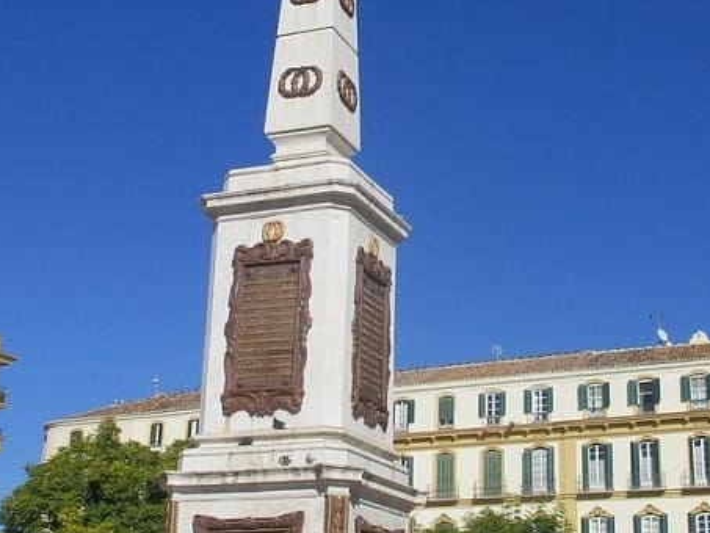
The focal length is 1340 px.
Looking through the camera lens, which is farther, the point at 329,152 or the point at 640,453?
the point at 640,453

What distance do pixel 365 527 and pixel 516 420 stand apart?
4285 cm

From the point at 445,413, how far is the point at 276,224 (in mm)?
43481

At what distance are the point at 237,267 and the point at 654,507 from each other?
40.9 meters

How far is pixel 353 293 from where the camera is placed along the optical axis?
14.6 metres

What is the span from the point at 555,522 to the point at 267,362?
33.0 meters

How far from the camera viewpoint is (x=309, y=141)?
622 inches

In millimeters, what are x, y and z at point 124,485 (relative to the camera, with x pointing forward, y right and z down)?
(37855, -6426, 6094)

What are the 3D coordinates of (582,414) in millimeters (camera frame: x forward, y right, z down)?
(54967, 9350, 6076)

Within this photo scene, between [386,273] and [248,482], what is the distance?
3.22 metres

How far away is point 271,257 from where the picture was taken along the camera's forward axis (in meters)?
14.8

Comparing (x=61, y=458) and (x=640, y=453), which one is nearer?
(x=61, y=458)

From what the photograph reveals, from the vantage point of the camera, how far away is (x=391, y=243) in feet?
52.5

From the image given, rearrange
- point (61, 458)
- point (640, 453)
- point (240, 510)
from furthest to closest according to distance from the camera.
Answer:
point (640, 453)
point (61, 458)
point (240, 510)

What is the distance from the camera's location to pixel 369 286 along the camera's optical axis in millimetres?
15127

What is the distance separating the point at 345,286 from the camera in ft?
47.3

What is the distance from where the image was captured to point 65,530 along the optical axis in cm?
3640

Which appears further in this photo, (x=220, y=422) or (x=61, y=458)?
(x=61, y=458)

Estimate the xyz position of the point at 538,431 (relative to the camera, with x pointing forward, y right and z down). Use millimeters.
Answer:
(55052, 7548, 6783)

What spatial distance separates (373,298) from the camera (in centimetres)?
1526

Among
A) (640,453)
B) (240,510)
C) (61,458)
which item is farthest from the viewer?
(640,453)

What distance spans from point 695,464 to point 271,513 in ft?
137

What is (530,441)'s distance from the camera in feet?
181
